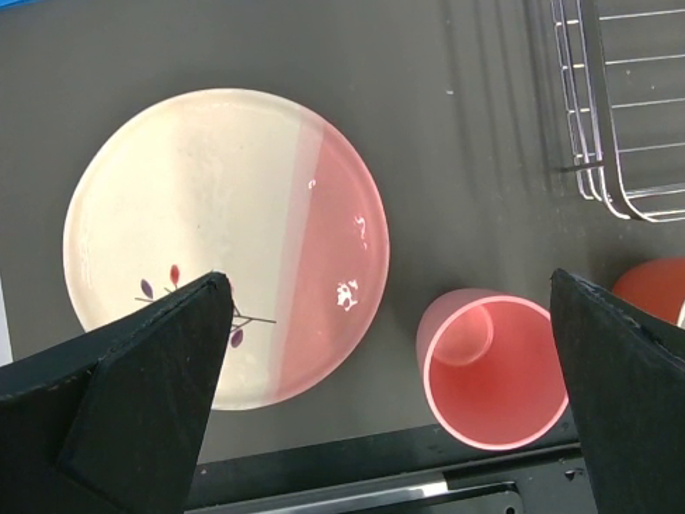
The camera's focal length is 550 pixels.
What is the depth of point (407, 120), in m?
0.38
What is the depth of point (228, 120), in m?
0.36
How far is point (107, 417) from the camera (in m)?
0.09
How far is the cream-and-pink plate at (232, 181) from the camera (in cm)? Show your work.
Real span ≈ 20.8 cm
Opposite edges: (95, 157), (368, 324)
Apparent span = √((368 − 95)² + (324 − 157)²) = 320 px
Distance = focal length × real span / apparent span = 550 × 20.8 / 320 = 35.8 cm
